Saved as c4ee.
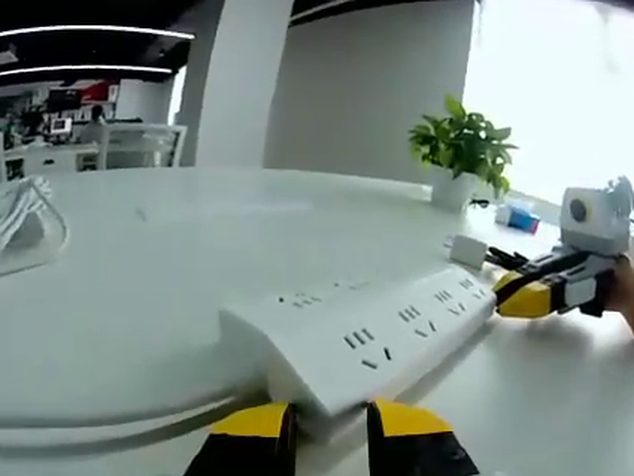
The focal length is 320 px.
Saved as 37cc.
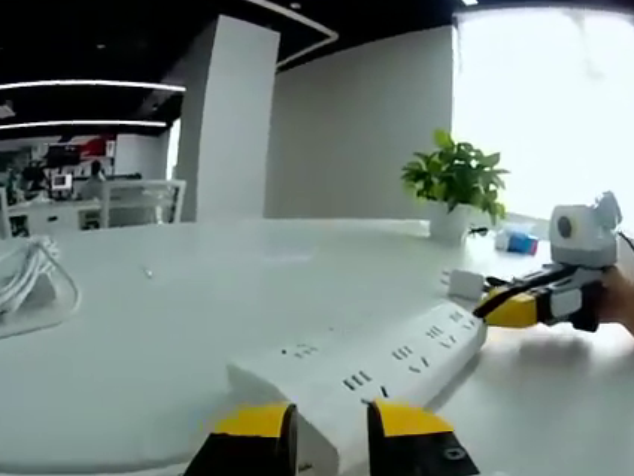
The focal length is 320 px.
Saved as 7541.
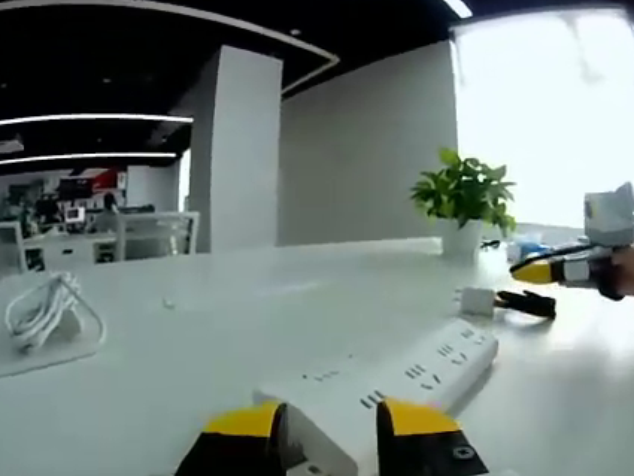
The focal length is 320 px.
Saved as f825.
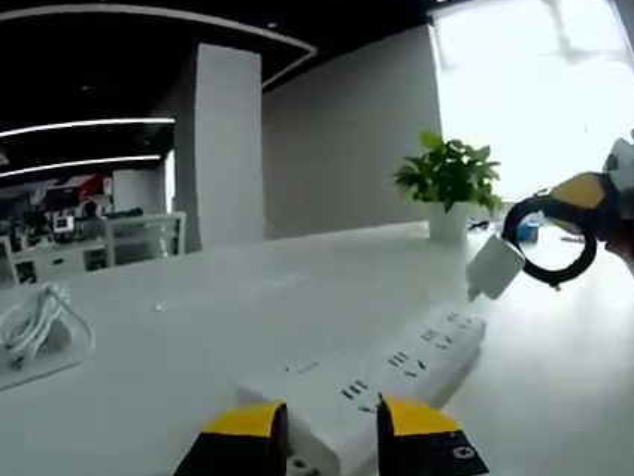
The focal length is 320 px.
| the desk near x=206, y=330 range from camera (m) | 0.34 |
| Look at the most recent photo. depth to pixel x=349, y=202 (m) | 3.14 |
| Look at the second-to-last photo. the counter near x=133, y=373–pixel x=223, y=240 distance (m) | 3.02 |
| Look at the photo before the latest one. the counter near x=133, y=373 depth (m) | 0.23 |
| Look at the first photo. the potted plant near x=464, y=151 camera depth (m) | 0.86 |
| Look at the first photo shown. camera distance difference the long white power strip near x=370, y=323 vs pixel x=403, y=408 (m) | 0.05 |
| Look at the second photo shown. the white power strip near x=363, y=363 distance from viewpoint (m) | 0.17 |
